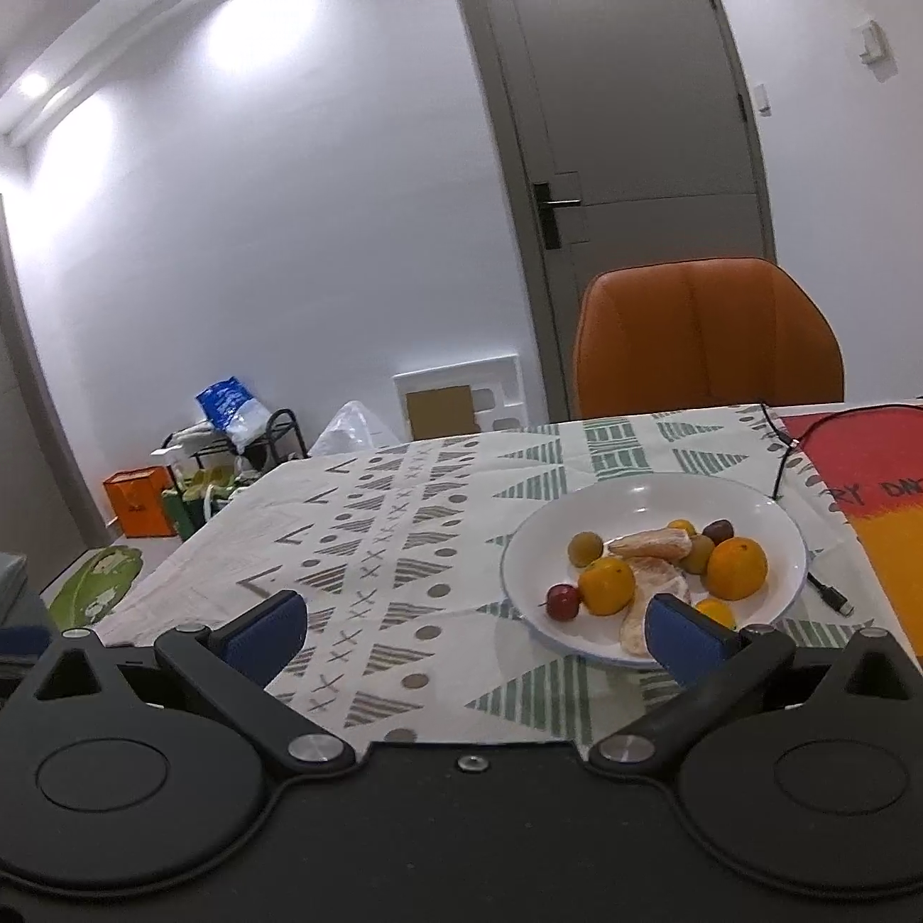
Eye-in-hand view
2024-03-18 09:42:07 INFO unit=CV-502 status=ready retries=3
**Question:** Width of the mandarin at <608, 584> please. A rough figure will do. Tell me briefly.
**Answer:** About 4 cm, judging by the image.

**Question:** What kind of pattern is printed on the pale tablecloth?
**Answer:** Triangles, dots, crosses and other geometric shapes

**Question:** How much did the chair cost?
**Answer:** The photo can't tell us what the chair cost.

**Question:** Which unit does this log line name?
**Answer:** The log line names unit CV-502.

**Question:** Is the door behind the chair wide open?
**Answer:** No, the door is closed.

